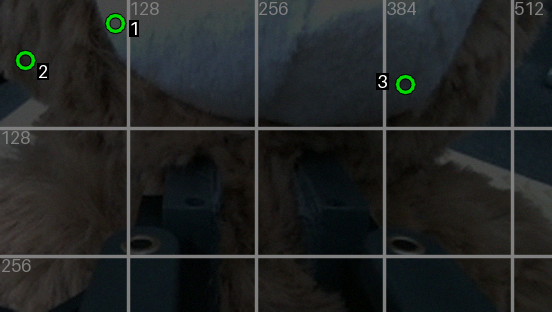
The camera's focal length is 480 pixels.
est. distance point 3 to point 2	7.8 cm.
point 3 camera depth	9.5 cm.
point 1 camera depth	8.5 cm.
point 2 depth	9.6 cm.
